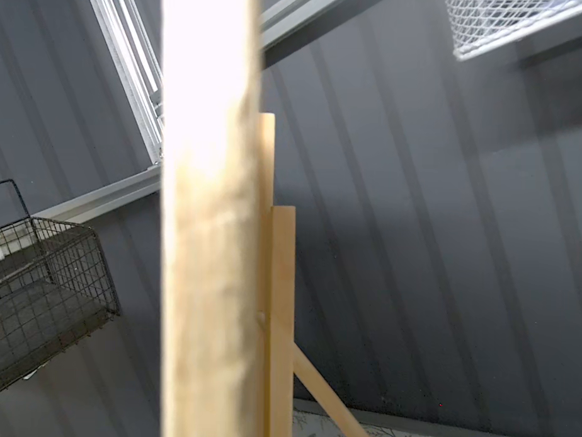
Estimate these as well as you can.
- the surface at 78,87 distance from viewpoint (millimeters): 532
- the surface at 555,414 distance from viewpoint (millimeters): 456
- the surface at 37,180 distance from viewpoint (millimeters): 475
- the surface at 125,238 distance from viewpoint (millimeters): 551
- the surface at 29,200 distance from viewpoint (millimeters): 463
- the surface at 145,21 distance from viewpoint (millimeters): 575
- the surface at 71,176 distance from lens (millimeters): 509
